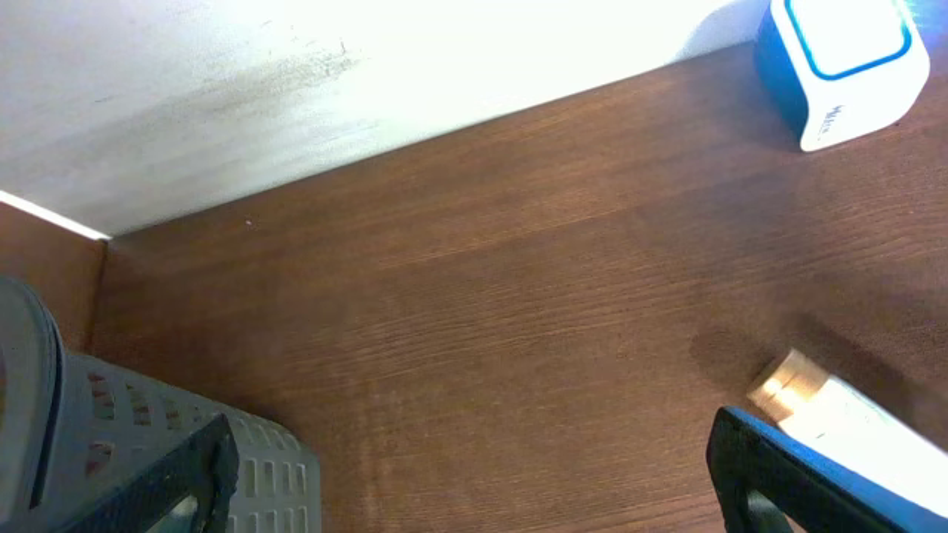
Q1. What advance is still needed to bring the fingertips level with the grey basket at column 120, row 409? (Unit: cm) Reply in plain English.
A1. 10.6 cm from the fingertips.

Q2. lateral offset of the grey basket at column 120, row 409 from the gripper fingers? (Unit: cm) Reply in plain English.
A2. It's 17.2 cm to the left.

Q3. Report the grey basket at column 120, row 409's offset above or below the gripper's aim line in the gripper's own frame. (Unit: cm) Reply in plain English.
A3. Move 9.1 cm down.

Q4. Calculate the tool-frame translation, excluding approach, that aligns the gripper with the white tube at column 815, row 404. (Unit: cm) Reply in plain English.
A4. Move the gripper 23.2 cm to the right and 15.5 cm down.

